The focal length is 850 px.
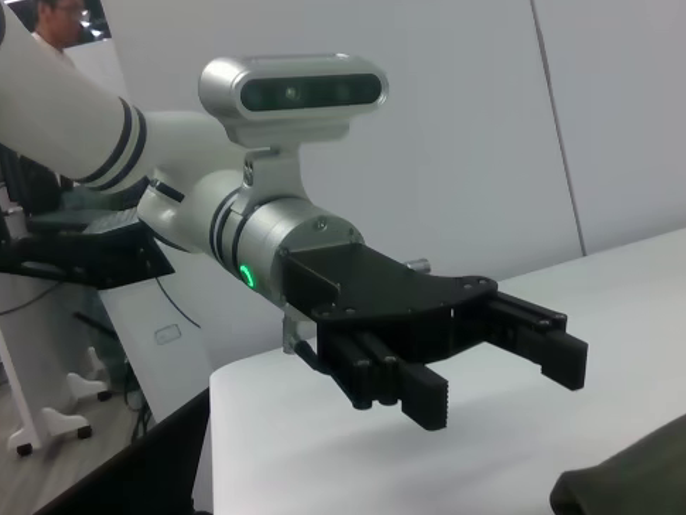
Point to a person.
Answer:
[64, 6]

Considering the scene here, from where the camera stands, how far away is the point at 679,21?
2.825 ft

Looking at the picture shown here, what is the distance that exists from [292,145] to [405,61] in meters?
0.311

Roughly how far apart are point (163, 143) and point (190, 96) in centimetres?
19.1

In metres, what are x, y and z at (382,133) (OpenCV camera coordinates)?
(0.038, -0.119, 0.818)

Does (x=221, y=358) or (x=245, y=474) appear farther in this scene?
(x=221, y=358)

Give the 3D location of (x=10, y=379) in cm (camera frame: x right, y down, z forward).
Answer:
(-114.7, 42.2, 301.9)

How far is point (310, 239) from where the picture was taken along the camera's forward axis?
1.624ft

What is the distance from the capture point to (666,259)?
2.531 feet

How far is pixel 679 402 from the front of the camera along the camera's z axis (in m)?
0.497

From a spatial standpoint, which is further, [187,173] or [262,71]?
[187,173]

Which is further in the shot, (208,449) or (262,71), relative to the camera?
(208,449)

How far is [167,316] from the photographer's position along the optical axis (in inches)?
64.84

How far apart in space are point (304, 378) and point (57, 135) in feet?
0.925

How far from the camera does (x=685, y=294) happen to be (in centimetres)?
66.9

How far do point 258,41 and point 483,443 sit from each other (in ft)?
1.439

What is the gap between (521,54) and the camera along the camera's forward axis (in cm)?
83.1

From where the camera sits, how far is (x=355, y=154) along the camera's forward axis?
817 mm
